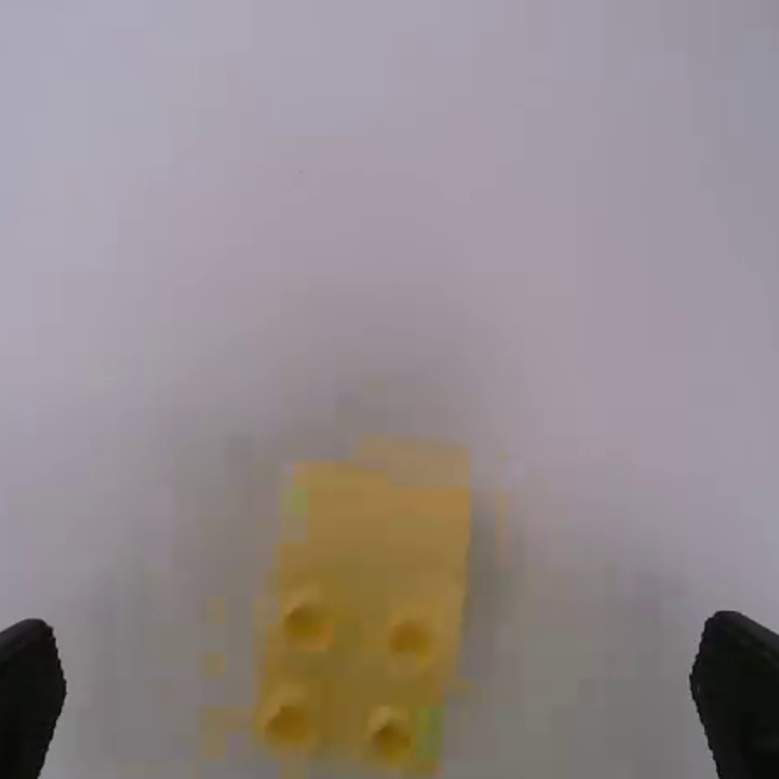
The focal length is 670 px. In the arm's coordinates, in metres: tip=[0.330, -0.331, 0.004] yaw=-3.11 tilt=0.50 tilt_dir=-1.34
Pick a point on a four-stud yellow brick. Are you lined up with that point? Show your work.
Four-stud yellow brick: at (370, 630)
Going straight down, the gripper lands at: (388, 626)
Offset right in the image ≈ -0.003 m
Offset up in the image ≈ 0.000 m
Image right, in the arm's axes = (cos(yaw), sin(yaw)) = (cos(-3.11), sin(-3.11)) = (-1.000, -0.032)
Image up, in the arm's axes = (-sin(yaw), cos(yaw)) = (0.032, -1.000)
Move = offset right × image right + offset up × image up = -0.003 × (-1.000, -0.032) + 0.000 × (0.032, -1.000) = (0.003, 0.000) m
Goal = tip + move = (0.330, -0.331) + (0.003, 0.000) = (0.333, -0.331) m
Length of the move = √(0.003² + 0.000²) = 0.003 m
Lined up (within 0.02 m)? 0.003 < 0.02, so yes
